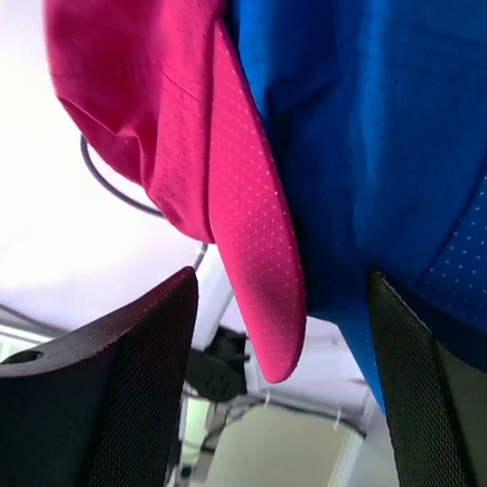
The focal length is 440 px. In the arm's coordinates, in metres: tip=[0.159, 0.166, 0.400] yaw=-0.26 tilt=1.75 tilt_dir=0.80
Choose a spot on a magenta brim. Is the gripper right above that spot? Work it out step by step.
Magenta brim: pixel (258, 286)
Where the gripper would land: (315, 281)
Gap right in the picture ≈ -0.007 m
Gap up in the picture ≈ -0.002 m
Picture right, in the arm's axes = (cos(yaw), sin(yaw)) = (cos(-0.26), sin(-0.26)) = (0.966, -0.257)
Picture up, in the arm's axes = (-sin(yaw), cos(yaw)) = (0.257, 0.966)
Move = gap right * picture right + gap up * picture up = -0.007 * (0.966, -0.257) + (-0.002) * (0.257, 0.966) = (-0.007, 0.000) m
New position = tip + move = (0.159, 0.166) + (-0.007, 0.000) = (0.152, 0.166) m
Distance to move = sqrt((-0.007)^2 + 0.000^2) = 0.007 m
Lined up (within 0.02 m)? 0.007 < 0.02, so yes
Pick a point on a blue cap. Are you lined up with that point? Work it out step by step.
Blue cap: pixel (372, 118)
Where the gripper would land: (315, 281)
Gap right in the picture ≈ 0.057 m
Gap up in the picture ≈ 0.000 m
Picture right, in the arm's axes = (cos(yaw), sin(yaw)) = (cos(-0.26), sin(-0.26)) = (0.966, -0.257)
Picture up, in the arm's axes = (-sin(yaw), cos(yaw)) = (0.257, 0.966)
Move = gap right * picture right + gap up * picture up = 0.057 * (0.966, -0.257) + 0.000 * (0.257, 0.966) = (0.055, -0.015) m
New position = tip + move = (0.159, 0.166) + (0.055, -0.015) = (0.214, 0.151) m
Distance to move = sqrt(0.055^2 + (-0.015)^2) = 0.057 m
Lined up (within 0.02 m)? 0.057 >= 0.02, so no
